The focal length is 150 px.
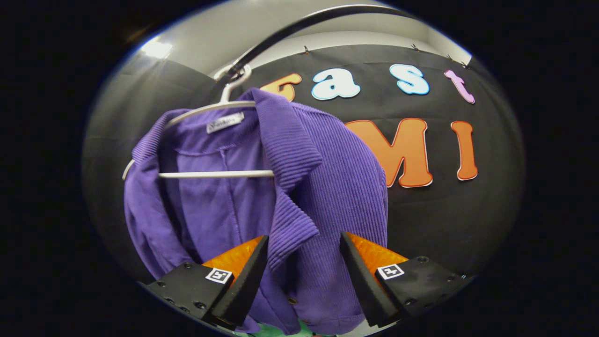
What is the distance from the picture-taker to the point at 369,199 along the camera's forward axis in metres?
0.145

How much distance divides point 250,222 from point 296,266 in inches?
3.11

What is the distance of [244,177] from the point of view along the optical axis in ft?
0.544

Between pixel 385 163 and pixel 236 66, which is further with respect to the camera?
pixel 385 163

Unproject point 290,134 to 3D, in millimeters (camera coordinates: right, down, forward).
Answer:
(-9, -39, 133)

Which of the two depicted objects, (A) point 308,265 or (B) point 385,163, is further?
(B) point 385,163

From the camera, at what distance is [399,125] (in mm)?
490

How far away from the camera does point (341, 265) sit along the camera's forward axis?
0.432 feet

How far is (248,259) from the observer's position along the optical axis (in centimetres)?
9.2

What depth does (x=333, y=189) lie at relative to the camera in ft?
0.482

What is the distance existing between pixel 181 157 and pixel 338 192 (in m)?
0.212

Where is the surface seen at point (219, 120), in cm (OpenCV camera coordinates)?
(-10.6, -7.8, 16.5)

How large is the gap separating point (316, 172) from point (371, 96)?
620 mm

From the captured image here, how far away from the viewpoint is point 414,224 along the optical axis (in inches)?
18.44

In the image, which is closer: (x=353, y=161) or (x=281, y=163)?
(x=281, y=163)

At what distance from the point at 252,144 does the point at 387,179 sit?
53.2 cm

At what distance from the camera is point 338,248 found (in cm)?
13.7
